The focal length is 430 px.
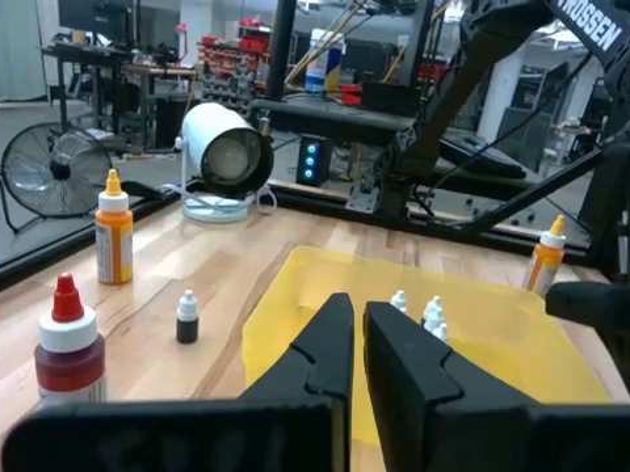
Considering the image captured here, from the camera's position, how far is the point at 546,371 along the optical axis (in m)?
0.39

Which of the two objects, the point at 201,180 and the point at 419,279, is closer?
the point at 419,279

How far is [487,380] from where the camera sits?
6.3 cm

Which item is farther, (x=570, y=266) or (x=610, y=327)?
(x=570, y=266)

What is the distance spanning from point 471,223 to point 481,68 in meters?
0.27

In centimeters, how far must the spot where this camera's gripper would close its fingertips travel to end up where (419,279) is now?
35.9

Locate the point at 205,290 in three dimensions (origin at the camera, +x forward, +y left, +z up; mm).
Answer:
(487, 125, -62)

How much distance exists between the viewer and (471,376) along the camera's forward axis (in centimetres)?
6.4

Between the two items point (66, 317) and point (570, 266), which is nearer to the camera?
point (66, 317)

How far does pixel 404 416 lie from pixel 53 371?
0.24 metres

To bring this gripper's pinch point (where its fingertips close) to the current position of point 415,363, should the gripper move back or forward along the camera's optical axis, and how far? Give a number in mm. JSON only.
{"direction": "back", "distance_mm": 40}

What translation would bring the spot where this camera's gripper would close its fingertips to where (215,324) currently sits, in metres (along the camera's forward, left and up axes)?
(0.325, 0.113, -0.070)

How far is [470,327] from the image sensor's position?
0.46 m

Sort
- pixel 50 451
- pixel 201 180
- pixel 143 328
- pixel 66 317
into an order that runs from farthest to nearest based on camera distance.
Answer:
pixel 201 180
pixel 143 328
pixel 66 317
pixel 50 451

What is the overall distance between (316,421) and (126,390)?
1.163ft

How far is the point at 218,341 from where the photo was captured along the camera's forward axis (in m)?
0.41

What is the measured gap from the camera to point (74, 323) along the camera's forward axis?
25.0cm

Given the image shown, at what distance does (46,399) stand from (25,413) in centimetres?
8.3

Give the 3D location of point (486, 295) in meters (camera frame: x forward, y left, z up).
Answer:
(0.447, -0.182, -0.064)

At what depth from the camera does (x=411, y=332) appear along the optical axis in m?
0.08

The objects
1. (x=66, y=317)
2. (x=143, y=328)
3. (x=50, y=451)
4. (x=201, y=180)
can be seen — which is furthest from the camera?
(x=201, y=180)

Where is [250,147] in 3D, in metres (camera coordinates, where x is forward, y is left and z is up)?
(0.678, 0.103, 0.140)

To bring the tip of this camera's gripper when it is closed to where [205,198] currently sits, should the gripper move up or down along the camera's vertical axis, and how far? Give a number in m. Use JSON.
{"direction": "up", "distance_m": 0.080}

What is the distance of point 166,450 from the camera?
0.04m

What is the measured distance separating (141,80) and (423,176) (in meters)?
3.33

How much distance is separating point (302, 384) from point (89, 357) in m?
0.24

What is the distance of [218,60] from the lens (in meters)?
3.44
